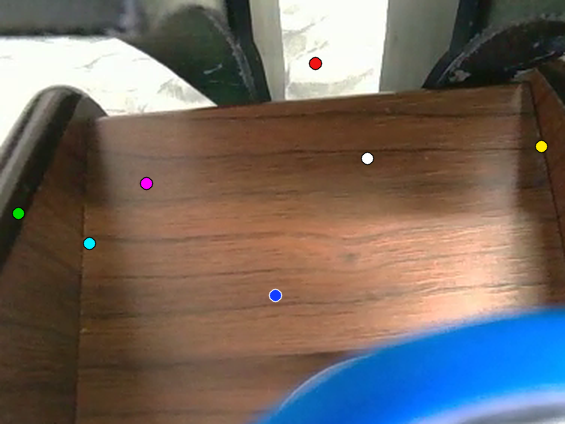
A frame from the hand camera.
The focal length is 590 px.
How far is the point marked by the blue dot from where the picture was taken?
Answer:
Roughly 8.0 cm.
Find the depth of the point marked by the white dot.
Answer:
8.6 cm from the camera.
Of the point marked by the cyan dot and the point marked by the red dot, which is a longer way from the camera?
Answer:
The more distant is the point marked by the red dot.
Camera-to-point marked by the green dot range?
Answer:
I'd say 7.6 cm.
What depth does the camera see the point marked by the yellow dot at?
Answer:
About 8.4 cm.
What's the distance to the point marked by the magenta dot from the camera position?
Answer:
I'd say 8.9 cm.
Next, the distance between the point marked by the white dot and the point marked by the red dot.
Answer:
About 11.2 cm.
